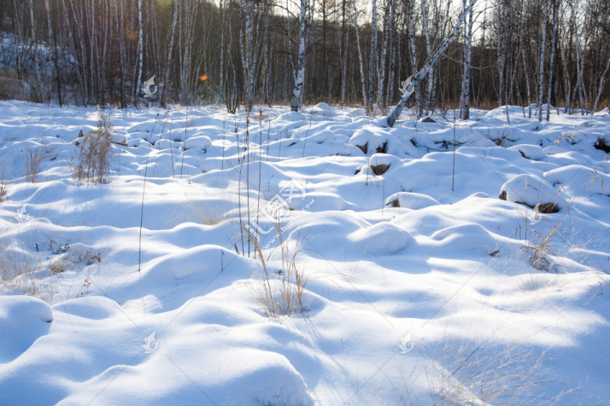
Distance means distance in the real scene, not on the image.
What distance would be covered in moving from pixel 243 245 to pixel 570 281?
6.32 feet

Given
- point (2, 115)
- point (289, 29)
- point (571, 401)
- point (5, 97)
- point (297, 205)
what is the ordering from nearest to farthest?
point (571, 401), point (297, 205), point (2, 115), point (5, 97), point (289, 29)

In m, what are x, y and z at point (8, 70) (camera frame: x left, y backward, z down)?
(12.35, -15.15, -5.53)

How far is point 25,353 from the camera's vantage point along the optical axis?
1.31 metres

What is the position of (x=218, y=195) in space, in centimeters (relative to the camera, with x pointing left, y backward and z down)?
(84, -363, -7)

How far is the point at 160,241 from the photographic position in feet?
8.69

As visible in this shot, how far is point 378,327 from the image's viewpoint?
66.0 inches

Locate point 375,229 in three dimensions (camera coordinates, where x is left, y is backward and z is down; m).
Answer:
(-0.50, -2.76, 0.19)

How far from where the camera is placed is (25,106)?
9.79 meters

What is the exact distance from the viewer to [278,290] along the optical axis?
1948 millimetres

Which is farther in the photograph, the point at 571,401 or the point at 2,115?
the point at 2,115

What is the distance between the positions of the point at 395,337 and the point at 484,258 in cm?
126

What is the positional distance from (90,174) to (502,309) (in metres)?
4.16

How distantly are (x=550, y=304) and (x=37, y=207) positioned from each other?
3895 millimetres

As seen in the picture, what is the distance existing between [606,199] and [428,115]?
5.38 m

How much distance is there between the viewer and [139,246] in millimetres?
2456

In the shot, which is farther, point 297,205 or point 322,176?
point 322,176

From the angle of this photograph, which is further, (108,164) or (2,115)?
(2,115)

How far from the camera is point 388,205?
3.89 metres

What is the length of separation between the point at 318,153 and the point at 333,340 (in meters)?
4.55

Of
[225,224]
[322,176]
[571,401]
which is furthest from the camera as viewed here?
[322,176]

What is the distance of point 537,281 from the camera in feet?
7.09

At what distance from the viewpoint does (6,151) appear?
546 centimetres
